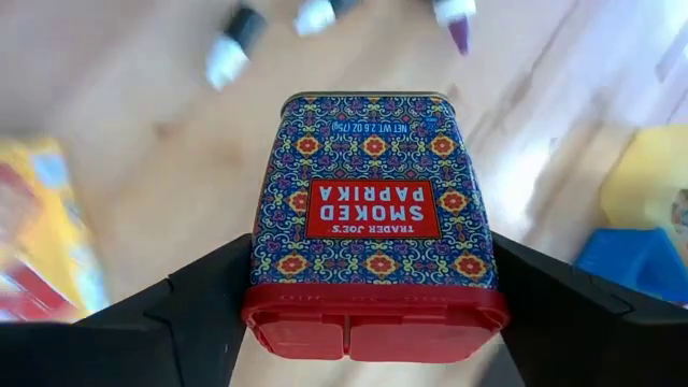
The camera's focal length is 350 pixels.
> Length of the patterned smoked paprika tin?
Somewhere around 0.089 metres.
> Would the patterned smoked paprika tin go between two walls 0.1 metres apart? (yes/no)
Yes
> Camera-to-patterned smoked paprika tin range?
I'd say 0.082 metres.
